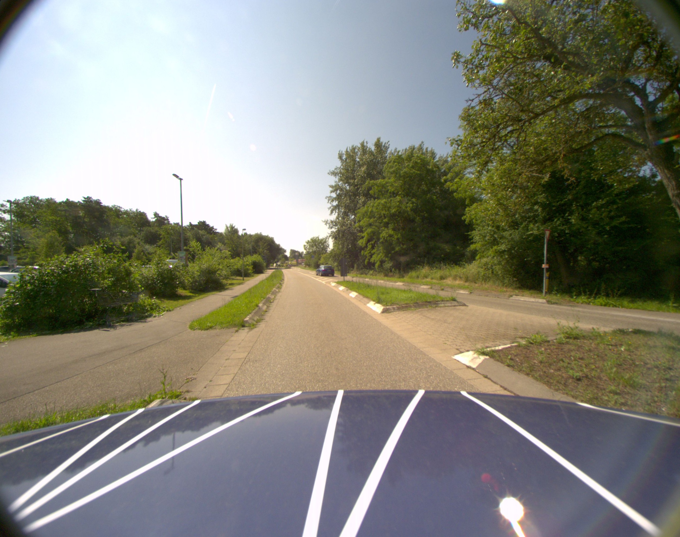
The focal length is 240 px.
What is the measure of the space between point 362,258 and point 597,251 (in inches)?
1118

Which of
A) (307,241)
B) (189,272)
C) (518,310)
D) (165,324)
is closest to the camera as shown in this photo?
(165,324)

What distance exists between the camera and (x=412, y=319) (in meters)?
6.95

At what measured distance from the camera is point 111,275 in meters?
8.27

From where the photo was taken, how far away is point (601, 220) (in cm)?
917

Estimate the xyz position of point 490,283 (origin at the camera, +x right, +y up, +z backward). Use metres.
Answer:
(9.84, -0.77, -15.69)

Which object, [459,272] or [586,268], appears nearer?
[586,268]

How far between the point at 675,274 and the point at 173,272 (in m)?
24.2

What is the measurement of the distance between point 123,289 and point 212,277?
9454mm

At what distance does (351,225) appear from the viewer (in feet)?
122

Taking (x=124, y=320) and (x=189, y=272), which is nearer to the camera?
(x=124, y=320)

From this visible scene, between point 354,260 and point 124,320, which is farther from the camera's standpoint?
point 354,260

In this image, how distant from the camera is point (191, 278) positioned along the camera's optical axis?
16.3 metres

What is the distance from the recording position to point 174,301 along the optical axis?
43.7 feet

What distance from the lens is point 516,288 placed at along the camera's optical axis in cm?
1350

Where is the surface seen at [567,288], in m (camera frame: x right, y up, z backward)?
(11.37, -0.87, -11.99)

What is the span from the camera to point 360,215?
28.1 metres

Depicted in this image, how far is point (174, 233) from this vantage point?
7109 cm

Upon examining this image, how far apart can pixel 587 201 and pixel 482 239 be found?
414 centimetres

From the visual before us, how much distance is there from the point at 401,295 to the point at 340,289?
502 cm

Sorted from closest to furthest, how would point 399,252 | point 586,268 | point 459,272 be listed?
point 586,268 < point 459,272 < point 399,252

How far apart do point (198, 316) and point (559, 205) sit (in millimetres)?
16580

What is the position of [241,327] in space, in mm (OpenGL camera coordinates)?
(-2632, -1478, -6288)
